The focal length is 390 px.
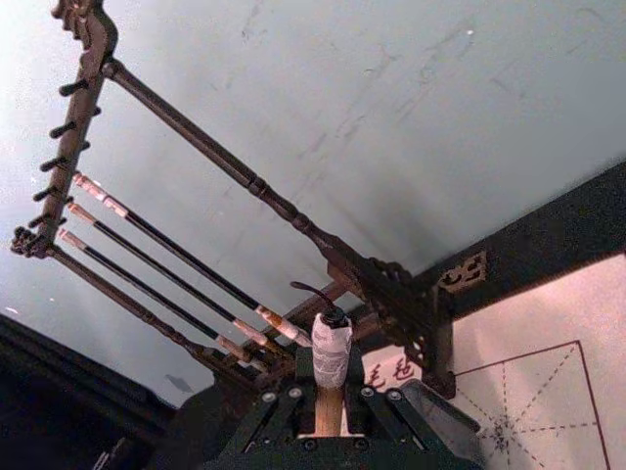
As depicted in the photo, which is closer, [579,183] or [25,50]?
[579,183]

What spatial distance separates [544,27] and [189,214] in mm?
402

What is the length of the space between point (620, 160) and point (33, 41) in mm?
540

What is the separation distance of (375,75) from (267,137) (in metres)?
0.120

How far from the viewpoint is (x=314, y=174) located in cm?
38.9

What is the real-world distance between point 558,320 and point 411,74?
205 millimetres

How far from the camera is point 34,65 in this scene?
0.402 metres

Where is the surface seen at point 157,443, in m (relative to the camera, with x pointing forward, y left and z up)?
(0.890, 0.356, -0.484)

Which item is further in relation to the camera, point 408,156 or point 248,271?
point 248,271

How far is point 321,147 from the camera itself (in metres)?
0.366

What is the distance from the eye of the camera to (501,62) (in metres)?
0.276

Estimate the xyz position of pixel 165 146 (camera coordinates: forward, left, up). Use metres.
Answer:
(0.424, 0.160, 0.098)

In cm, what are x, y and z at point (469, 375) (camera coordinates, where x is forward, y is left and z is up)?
(27.9, -11.5, -10.2)

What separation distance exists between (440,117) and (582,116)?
0.100 m

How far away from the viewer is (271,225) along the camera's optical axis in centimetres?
45.7

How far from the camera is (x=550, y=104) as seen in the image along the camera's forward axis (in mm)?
284

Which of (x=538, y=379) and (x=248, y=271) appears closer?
(x=538, y=379)

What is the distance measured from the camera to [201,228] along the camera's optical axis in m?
0.496

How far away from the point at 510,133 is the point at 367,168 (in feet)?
0.405

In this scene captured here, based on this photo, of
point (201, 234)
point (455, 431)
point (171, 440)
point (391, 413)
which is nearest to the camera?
point (391, 413)

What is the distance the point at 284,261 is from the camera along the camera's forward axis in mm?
494

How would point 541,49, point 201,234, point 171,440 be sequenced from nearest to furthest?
point 541,49 → point 201,234 → point 171,440

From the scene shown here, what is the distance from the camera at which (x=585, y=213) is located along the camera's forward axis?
0.943 feet
